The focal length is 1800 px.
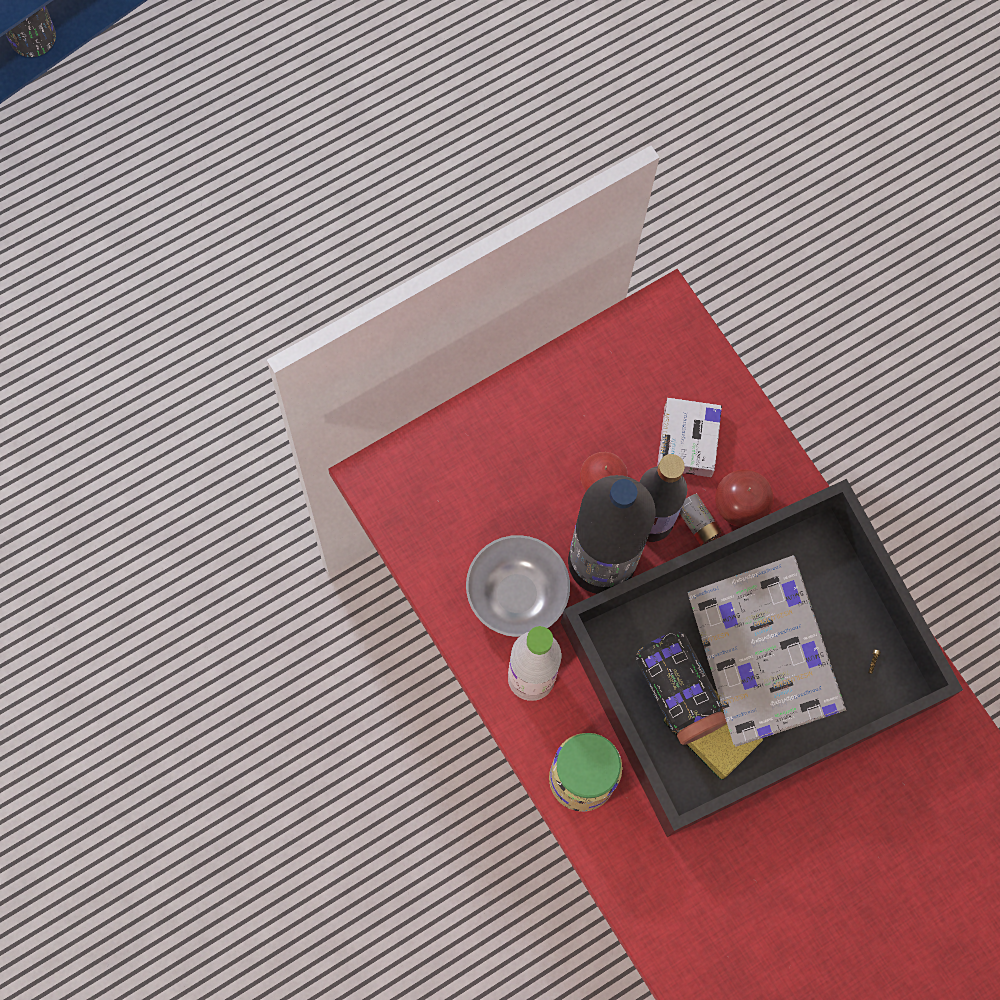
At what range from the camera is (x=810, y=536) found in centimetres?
233.1

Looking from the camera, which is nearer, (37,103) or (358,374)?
(358,374)

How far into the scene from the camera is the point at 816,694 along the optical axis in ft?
7.042

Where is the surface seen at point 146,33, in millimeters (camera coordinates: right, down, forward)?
(-686, -906, 3485)

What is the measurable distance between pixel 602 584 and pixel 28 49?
182.9 centimetres

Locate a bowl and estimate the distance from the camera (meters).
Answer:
(517,585), 2.301 meters

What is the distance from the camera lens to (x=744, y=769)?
2243mm

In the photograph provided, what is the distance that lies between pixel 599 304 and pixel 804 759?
2.742 feet

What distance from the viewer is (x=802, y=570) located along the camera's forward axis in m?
2.318

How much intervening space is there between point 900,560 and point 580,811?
121.1cm

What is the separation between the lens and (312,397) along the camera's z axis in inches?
92.95

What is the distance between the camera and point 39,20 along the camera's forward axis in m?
3.359

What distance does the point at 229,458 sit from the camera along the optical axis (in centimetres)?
324.4

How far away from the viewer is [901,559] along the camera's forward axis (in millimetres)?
3223

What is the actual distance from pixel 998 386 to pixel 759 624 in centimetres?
132.5

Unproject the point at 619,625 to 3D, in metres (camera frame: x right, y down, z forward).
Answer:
(0.153, 0.160, 2.291)

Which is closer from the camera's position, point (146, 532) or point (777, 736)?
point (777, 736)

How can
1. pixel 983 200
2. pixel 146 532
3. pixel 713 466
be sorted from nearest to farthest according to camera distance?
pixel 713 466 → pixel 146 532 → pixel 983 200
